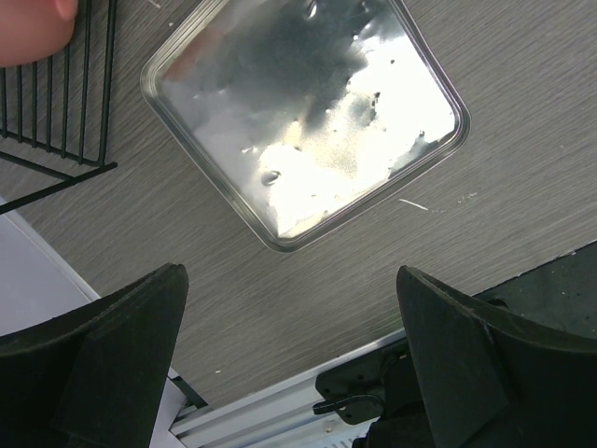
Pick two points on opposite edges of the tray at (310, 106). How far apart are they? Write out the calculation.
True size ≈ 18.9 cm
Edge pixels: (194, 161), (414, 26)
Apparent size = √((414 - 194)² + (161 - 26)²) = 258 px
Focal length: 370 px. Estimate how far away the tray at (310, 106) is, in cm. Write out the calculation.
Depth = focal length · true size / apparent size = 370 · 18.9 / 258 = 27.1 cm
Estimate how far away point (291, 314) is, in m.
0.353
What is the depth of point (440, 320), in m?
0.106
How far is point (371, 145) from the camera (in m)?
0.276
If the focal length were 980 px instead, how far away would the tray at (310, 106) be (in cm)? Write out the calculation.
Depth = focal length · true size / apparent size = 980 · 18.9 / 258 = 71.8 cm
